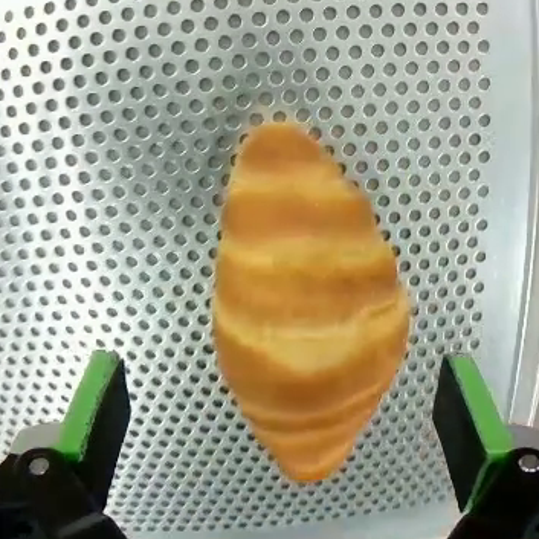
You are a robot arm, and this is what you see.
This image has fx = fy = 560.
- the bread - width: 6.6cm
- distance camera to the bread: 16.6cm
